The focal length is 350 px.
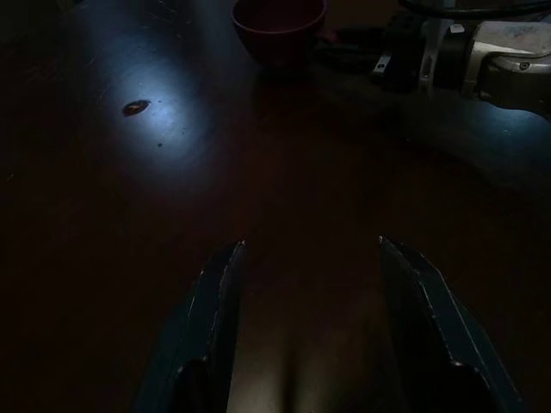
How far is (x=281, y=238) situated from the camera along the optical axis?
25.7 centimetres

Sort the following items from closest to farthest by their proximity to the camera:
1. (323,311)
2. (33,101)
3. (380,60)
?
1. (323,311)
2. (380,60)
3. (33,101)

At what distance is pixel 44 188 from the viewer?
1.009 ft

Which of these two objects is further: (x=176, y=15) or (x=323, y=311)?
(x=176, y=15)

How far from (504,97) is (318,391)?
23.8cm

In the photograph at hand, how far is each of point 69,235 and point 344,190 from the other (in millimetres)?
220

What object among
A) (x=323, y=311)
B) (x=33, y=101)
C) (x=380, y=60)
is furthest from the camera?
(x=33, y=101)

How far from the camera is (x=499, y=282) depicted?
8.80 inches

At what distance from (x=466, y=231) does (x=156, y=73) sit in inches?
13.90

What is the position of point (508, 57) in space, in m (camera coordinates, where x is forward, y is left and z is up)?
(0.237, -0.158, 0.101)

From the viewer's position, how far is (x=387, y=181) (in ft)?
0.913

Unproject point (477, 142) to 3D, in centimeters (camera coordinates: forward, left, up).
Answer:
(29.4, -16.9, 5.4)

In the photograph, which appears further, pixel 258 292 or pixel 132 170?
pixel 132 170

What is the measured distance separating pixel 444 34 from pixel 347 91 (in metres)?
0.104

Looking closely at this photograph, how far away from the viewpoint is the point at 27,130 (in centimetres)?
35.7

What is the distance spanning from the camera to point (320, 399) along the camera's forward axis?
0.193 meters

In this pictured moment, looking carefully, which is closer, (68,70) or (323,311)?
(323,311)

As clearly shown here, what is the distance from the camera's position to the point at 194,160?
31.0 centimetres

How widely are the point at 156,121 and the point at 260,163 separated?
4.88 inches

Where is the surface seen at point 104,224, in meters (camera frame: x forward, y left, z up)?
(0.281, 0.138, -0.015)

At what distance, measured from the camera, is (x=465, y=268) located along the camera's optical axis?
231mm

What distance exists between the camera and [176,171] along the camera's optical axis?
0.305m

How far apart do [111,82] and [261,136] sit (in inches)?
7.85
